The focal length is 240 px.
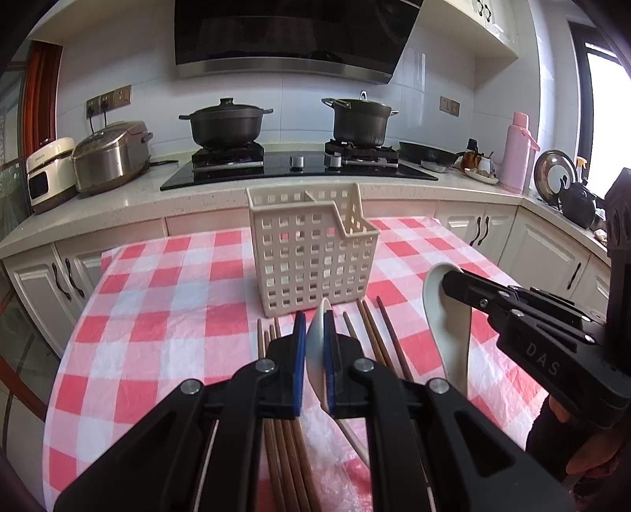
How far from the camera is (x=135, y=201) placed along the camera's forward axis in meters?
0.422

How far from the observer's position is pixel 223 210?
488 mm

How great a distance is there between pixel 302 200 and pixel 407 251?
0.866 ft

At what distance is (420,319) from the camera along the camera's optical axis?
1.005 ft

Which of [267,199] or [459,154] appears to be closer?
[267,199]

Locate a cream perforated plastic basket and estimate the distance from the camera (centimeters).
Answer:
[312,256], 27.0 centimeters

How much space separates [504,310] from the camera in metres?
0.096

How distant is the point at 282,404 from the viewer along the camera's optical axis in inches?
2.46

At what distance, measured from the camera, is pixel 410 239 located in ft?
1.695

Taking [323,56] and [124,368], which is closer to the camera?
[124,368]

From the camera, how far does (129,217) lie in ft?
1.341

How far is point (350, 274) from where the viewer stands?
0.995 feet

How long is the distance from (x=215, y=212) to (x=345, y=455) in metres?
0.483

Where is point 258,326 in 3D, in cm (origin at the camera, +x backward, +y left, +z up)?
(-28.7, 6.9, -8.3)

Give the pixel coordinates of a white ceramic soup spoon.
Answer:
(318, 347)

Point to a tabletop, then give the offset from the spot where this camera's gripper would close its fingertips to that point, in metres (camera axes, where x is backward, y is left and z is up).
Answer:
(165, 299), offset (-0.183, 0.223, -0.026)

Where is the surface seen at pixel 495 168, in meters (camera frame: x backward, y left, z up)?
(-0.951, -0.949, 0.476)

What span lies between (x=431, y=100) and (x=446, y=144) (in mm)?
298

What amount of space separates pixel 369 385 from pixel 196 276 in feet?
1.208

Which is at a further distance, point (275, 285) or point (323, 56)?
point (323, 56)
